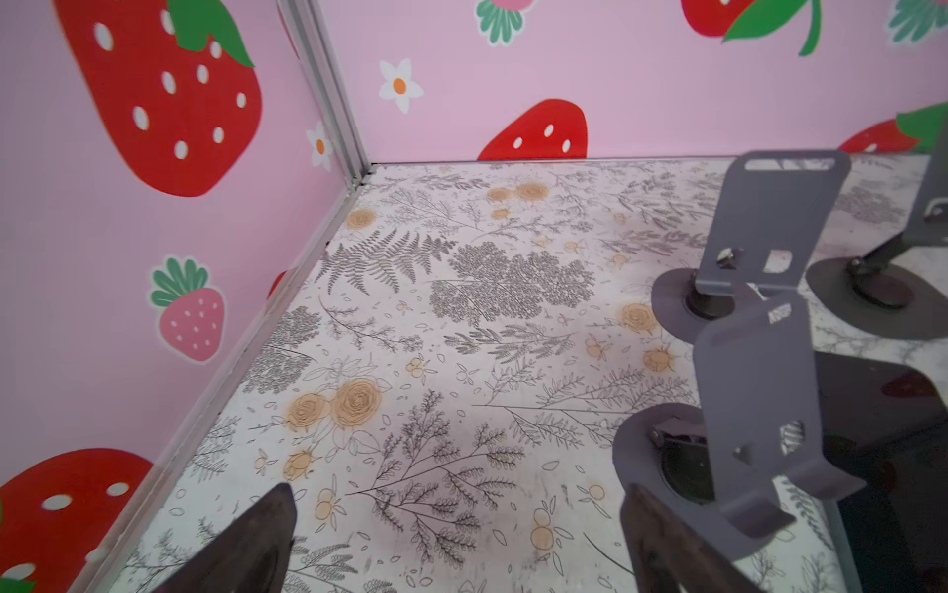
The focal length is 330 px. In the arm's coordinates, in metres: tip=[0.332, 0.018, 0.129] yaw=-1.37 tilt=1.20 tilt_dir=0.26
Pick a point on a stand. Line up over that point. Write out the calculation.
Stand: pixel (759, 411)
Spot straight below the gripper: (490, 567)
Error right in the image ≈ 0.124 m
Error up in the image ≈ 0.040 m
Image right, in the arm's axes = (cos(yaw), sin(yaw)) = (cos(-1.37), sin(-1.37)) = (0.199, -0.980)
Image up, in the arm's axes = (-sin(yaw), cos(yaw)) = (0.980, 0.199)
Move = error right × image right + error up × image up = 0.124 × (0.199, -0.980) + 0.040 × (0.980, 0.199) = (0.064, -0.114) m
Goal = tip + move = (0.332, 0.018) + (0.064, -0.114) = (0.396, -0.096) m
Distance to move = √(0.064² + (-0.114)²) = 0.131 m
Lined up already (within 0.02 m)? 0.131 ≥ 0.02, so no
